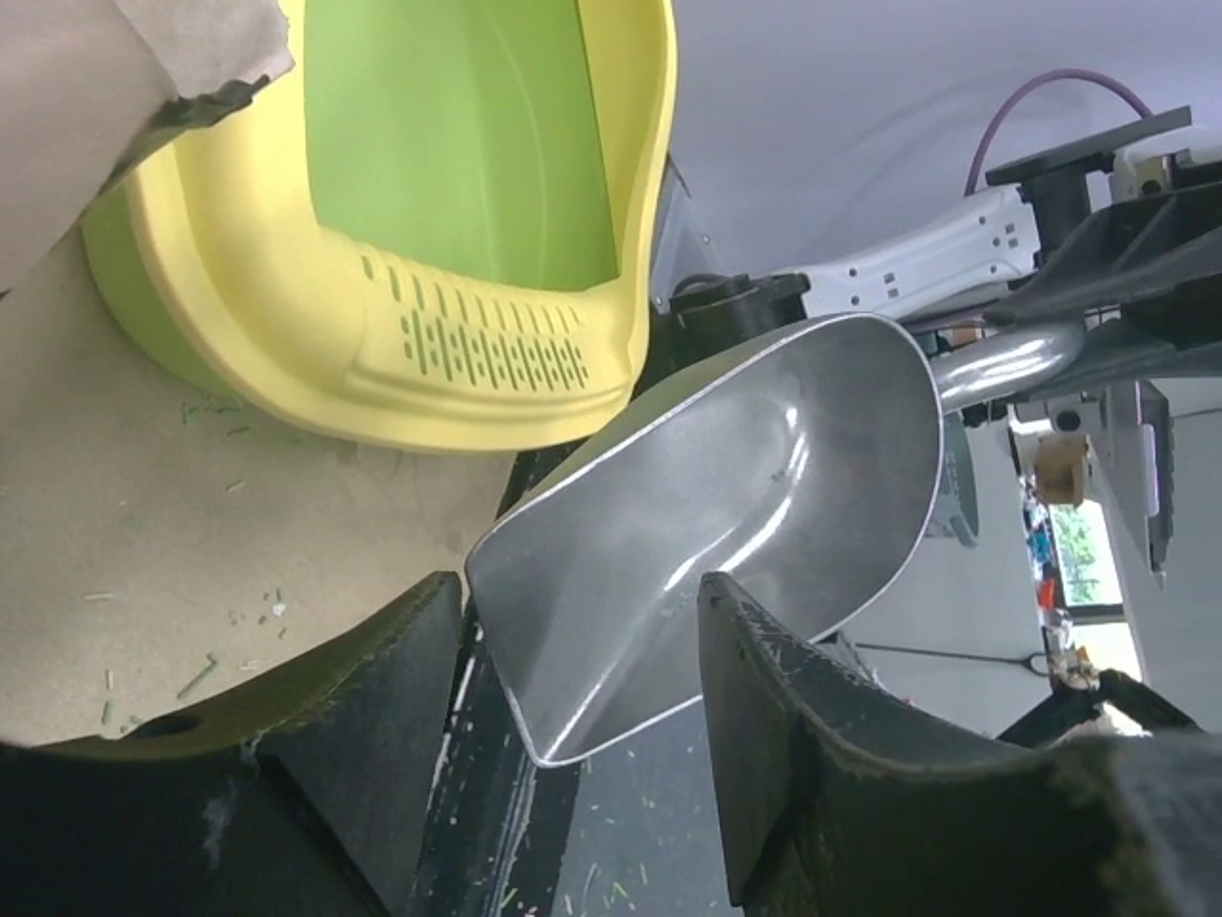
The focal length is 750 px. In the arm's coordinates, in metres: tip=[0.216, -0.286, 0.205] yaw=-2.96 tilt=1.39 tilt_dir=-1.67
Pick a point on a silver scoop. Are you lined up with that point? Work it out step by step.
Silver scoop: at (778, 467)
Spot straight below the gripper: (545, 595)
Gap right in the picture ~ 0.063 m
Gap up in the picture ~ 0.045 m
Picture right, in the arm's axes = (cos(yaw), sin(yaw)) = (cos(-2.96), sin(-2.96)) = (-0.984, -0.181)
Picture up, in the arm's axes = (-sin(yaw), cos(yaw)) = (0.181, -0.984)
Move = gap right * picture right + gap up * picture up = 0.063 * (-0.984, -0.181) + 0.045 * (0.181, -0.984) = (-0.054, -0.056) m
Goal = tip + move = (0.216, -0.286) + (-0.054, -0.056) = (0.162, -0.342) m
Distance to move = sqrt((-0.054)**2 + (-0.056)**2) = 0.078 m
Lined up (within 0.02 m)? 0.078 >= 0.02, so no
